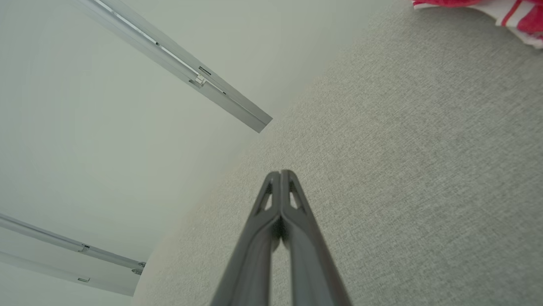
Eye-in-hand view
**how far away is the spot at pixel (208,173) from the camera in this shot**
35.5 inches from the camera.

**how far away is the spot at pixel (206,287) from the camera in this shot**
11.9 inches from the camera.

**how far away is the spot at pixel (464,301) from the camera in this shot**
4.7 inches from the camera.

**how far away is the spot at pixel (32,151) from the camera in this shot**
31.4 inches from the camera.

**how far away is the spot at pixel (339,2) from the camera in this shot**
23.8 inches from the camera.

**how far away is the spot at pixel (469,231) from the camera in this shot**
5.2 inches from the camera.

